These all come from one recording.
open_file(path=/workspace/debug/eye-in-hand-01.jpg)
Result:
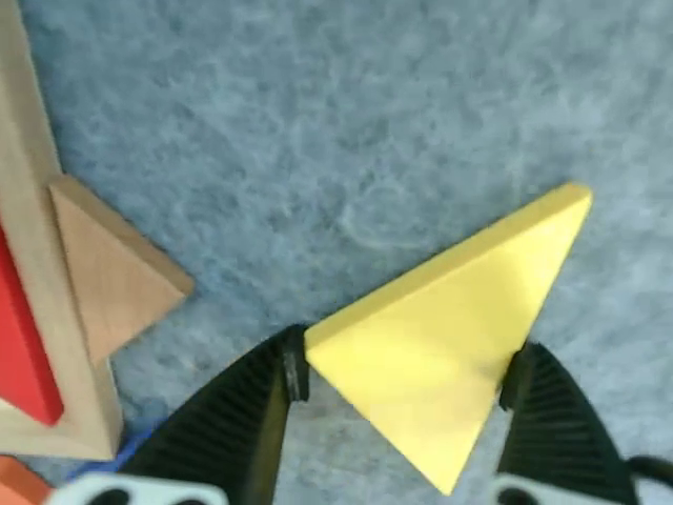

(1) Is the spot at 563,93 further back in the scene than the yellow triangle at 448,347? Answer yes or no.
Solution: No
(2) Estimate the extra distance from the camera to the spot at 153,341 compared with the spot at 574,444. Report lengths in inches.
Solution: 1.5 in
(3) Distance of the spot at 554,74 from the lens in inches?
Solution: 3.3 in
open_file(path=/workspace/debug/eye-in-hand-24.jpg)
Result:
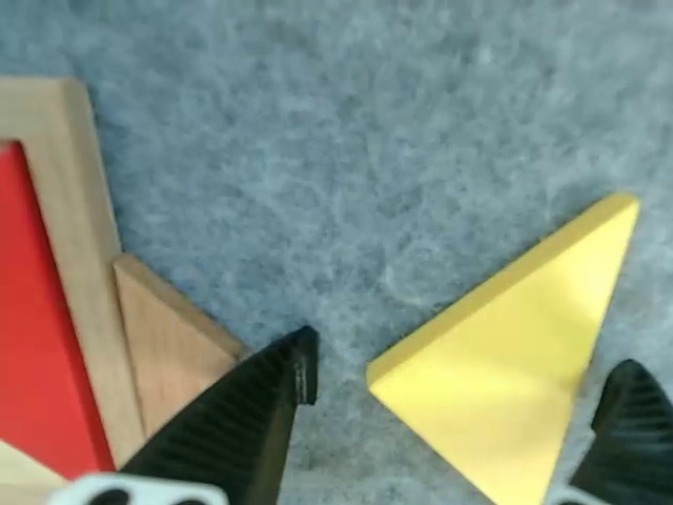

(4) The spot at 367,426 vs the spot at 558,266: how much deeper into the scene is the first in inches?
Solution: 1.2 in
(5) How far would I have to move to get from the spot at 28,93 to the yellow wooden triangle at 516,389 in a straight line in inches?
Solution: 4.6 in
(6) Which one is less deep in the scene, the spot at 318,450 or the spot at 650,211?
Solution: The spot at 650,211
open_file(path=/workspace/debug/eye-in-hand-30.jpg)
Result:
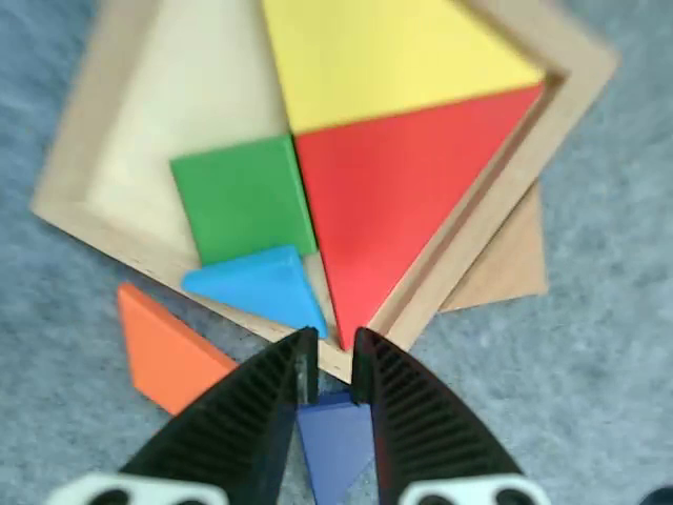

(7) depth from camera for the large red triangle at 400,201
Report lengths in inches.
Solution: 5.4 in
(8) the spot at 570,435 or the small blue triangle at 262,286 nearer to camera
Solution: The small blue triangle at 262,286
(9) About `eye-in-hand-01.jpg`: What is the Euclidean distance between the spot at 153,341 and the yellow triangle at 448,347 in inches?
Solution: 2.9 in
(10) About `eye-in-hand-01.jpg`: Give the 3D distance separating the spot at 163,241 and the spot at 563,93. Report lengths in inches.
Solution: 3.4 in
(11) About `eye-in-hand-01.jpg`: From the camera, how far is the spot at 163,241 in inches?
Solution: 4.2 in
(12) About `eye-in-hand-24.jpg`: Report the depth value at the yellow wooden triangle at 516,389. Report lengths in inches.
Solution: 4.4 in
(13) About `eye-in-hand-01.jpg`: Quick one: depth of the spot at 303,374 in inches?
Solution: 4.3 in
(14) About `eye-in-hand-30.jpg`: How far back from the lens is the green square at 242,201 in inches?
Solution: 5.4 in
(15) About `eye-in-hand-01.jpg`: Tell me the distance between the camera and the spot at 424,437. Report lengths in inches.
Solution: 4.8 in
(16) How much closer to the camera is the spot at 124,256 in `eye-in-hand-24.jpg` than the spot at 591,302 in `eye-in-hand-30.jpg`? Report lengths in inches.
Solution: 2.1 in
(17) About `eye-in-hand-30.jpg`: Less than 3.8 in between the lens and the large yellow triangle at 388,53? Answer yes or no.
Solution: No
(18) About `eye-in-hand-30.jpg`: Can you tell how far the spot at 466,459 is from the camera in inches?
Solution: 3.2 in
